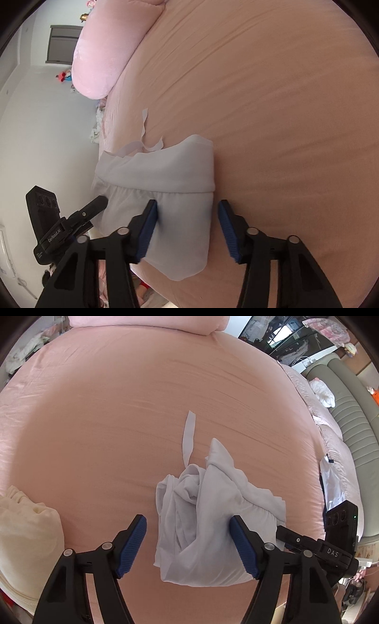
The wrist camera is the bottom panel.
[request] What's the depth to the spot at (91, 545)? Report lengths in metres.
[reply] 0.131
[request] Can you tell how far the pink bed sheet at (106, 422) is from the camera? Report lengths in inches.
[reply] 7.2
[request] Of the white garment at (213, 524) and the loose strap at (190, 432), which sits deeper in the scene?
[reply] loose strap
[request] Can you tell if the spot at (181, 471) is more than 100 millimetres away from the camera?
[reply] Yes
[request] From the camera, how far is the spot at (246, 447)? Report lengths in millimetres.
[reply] 245
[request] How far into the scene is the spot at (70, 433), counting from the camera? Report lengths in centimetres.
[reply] 16.0
